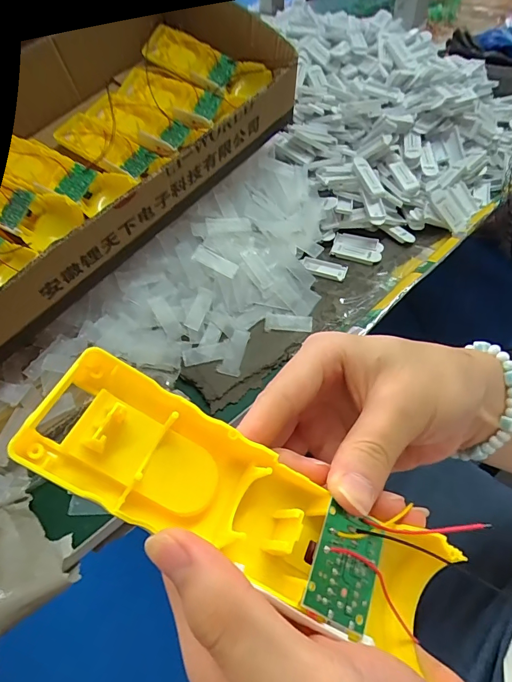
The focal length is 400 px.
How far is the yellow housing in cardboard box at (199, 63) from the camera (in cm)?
44.4
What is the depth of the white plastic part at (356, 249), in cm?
46.9
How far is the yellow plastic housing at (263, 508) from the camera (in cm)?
14.0
